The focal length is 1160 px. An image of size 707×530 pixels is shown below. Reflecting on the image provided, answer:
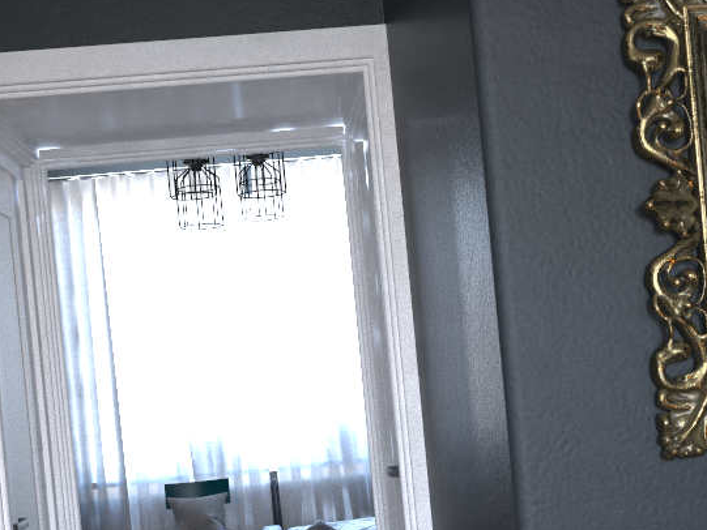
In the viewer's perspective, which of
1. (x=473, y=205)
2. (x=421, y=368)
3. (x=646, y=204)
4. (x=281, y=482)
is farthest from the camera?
(x=281, y=482)

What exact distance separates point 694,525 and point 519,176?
603mm

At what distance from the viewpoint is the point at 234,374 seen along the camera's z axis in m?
7.40

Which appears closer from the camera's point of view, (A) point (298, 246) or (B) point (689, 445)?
(B) point (689, 445)

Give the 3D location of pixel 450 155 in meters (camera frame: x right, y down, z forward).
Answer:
(0.17, -0.20, 2.12)

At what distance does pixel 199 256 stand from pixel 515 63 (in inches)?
225

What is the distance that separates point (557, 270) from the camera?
1.79m

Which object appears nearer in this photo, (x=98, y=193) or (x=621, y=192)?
(x=621, y=192)

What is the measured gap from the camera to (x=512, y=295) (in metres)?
1.78

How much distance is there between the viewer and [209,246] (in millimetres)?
7431

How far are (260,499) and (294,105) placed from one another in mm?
4280

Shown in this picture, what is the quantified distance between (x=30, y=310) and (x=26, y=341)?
134 millimetres

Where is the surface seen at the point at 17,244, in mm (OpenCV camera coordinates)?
(-1042, -61, 3616)

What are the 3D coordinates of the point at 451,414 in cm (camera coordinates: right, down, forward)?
(20, 31, 235)

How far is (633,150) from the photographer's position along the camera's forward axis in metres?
1.81

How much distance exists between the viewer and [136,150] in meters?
3.82

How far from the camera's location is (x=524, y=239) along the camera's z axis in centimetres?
179

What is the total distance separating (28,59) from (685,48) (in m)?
1.69

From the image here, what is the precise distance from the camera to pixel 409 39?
2.53 meters

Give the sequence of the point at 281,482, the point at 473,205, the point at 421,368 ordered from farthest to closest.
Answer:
1. the point at 281,482
2. the point at 421,368
3. the point at 473,205

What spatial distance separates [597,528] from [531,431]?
18 cm

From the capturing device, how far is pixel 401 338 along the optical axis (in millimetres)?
2865
